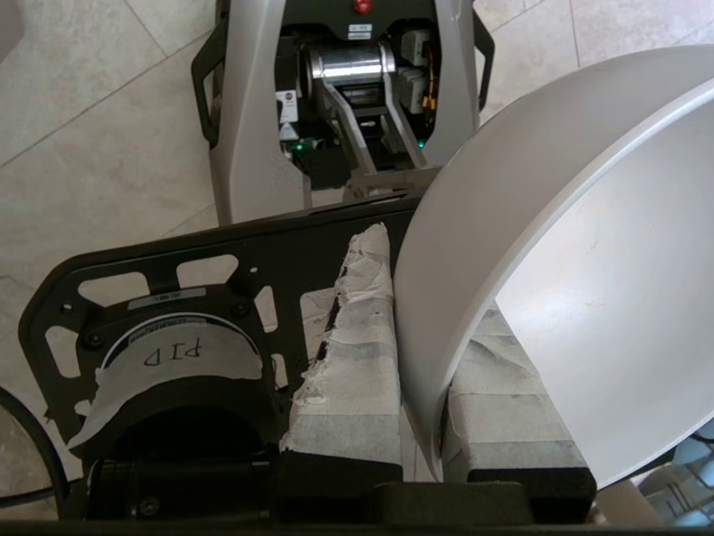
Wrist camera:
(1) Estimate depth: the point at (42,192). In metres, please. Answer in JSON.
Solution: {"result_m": 1.072}
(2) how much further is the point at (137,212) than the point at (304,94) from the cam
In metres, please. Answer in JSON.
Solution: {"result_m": 0.222}
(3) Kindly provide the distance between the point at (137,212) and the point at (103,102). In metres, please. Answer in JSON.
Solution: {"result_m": 0.261}
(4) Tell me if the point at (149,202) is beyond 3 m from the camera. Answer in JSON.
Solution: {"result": false}
